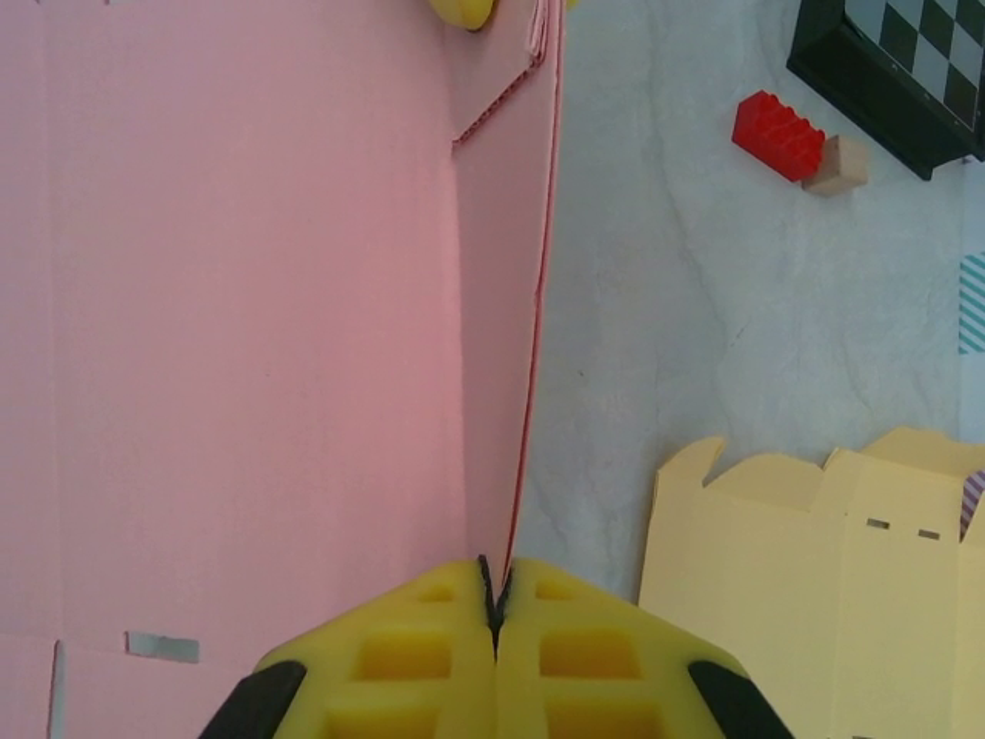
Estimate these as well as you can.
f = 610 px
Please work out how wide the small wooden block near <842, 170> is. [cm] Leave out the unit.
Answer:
3.5
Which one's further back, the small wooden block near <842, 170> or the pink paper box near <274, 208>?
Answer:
small wooden block
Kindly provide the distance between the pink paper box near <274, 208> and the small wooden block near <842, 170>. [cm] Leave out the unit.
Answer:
41.1
